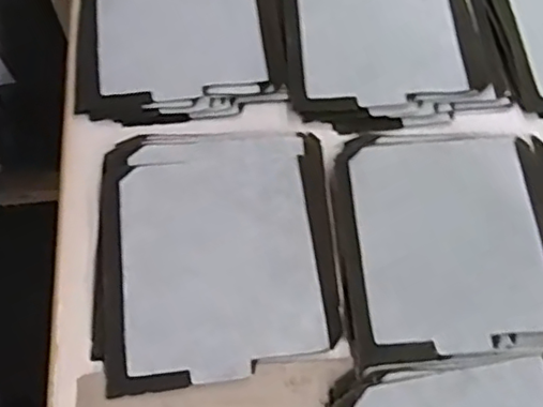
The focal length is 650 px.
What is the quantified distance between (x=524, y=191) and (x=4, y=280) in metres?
1.059

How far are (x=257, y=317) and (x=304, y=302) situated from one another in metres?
0.027

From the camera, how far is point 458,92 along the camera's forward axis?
16.95 inches

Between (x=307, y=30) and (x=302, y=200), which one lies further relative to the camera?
(x=307, y=30)

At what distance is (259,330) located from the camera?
34.8 cm

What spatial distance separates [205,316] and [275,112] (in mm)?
146

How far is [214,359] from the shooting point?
34.3 centimetres

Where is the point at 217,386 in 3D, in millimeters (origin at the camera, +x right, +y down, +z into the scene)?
(-28, 97, 340)

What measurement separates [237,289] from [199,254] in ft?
0.100

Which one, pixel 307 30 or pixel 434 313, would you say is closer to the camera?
pixel 434 313

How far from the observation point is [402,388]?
0.336 metres

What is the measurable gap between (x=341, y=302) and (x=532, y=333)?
10.8 cm

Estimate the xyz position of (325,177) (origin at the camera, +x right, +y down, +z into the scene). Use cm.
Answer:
(3.3, -1.6, 39.9)

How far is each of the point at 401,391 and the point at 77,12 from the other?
0.330m

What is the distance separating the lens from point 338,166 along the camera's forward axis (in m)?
0.403

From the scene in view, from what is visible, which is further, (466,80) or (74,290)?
(466,80)

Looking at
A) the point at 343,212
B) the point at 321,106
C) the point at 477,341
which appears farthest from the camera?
the point at 321,106

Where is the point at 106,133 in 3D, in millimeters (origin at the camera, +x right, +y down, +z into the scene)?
(-104, -44, 413)

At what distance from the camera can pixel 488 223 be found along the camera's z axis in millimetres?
386

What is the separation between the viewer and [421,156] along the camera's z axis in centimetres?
40.7

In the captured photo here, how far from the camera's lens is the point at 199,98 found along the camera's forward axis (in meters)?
0.424

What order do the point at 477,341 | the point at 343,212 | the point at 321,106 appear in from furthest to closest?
the point at 321,106
the point at 343,212
the point at 477,341

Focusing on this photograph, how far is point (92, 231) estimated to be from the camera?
378mm
